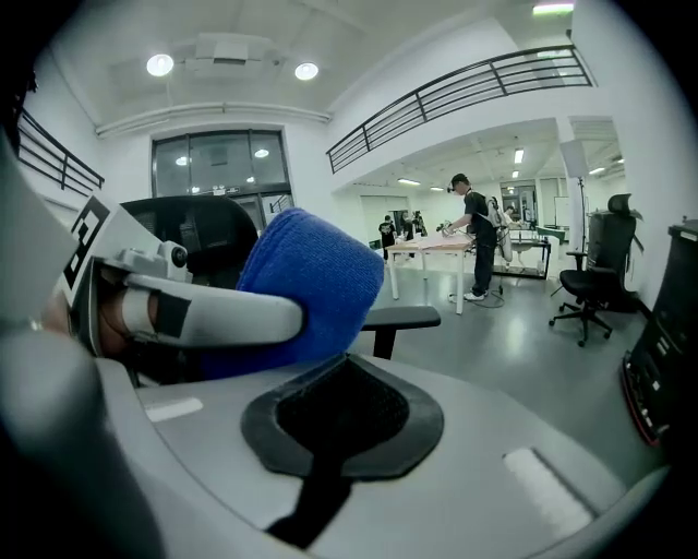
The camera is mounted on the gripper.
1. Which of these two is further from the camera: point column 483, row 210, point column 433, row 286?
Point column 433, row 286
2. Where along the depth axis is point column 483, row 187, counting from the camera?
4.90 meters
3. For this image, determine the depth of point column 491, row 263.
1.66 meters
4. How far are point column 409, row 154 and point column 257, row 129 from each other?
4.14 meters
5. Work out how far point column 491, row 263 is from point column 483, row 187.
5.68 meters
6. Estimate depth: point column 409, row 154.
2.72 meters
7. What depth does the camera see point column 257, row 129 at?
3.38 meters
